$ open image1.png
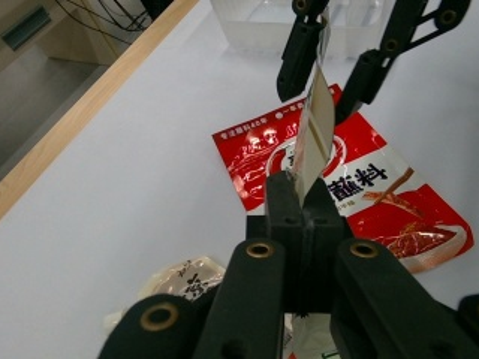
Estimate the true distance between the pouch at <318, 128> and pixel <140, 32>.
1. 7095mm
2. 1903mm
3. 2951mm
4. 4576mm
2
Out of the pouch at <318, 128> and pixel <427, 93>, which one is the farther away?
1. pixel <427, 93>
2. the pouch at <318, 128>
1
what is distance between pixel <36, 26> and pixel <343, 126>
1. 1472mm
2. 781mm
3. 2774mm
1
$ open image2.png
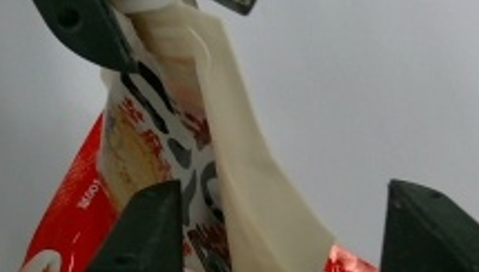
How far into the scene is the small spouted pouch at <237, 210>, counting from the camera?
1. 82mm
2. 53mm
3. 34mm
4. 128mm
1
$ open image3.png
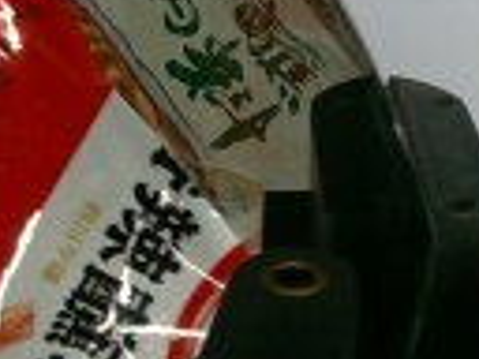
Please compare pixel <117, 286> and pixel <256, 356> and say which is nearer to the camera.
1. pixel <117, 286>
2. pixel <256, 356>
2
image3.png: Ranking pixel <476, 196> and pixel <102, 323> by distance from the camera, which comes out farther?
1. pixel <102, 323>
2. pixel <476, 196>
1
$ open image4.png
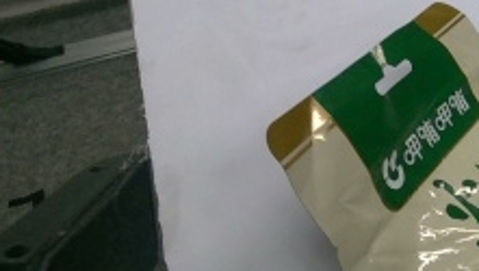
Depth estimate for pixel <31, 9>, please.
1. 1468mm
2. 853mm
1
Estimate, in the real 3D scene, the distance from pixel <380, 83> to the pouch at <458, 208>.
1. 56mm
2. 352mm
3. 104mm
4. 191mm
1
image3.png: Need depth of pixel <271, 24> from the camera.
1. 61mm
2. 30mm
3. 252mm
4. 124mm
4
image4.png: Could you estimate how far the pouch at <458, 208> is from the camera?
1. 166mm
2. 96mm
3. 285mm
1
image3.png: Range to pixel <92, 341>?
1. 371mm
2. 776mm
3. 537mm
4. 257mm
4
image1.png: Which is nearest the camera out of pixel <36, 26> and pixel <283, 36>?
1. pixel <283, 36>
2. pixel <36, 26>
1
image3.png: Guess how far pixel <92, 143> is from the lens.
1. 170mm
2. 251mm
2
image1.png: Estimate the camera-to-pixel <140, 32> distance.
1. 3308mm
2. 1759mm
2
